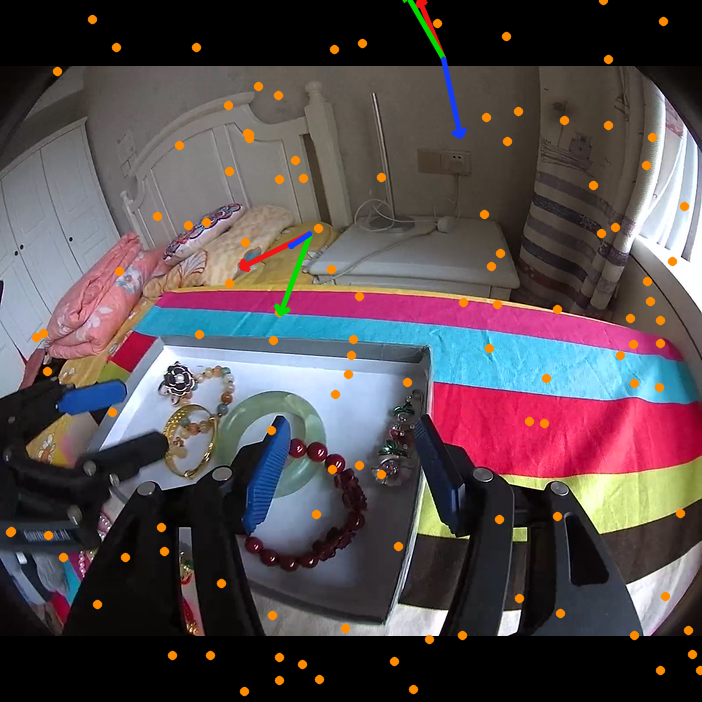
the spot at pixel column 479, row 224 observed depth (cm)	74
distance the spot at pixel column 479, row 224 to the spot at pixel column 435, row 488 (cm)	89
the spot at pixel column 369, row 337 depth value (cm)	24
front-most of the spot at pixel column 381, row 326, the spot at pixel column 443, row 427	spot at pixel column 443, row 427
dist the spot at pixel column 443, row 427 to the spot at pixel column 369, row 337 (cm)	11
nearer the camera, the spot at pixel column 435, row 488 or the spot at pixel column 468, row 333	spot at pixel column 435, row 488
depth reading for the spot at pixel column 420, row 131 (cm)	62
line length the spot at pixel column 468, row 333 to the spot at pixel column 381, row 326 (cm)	8
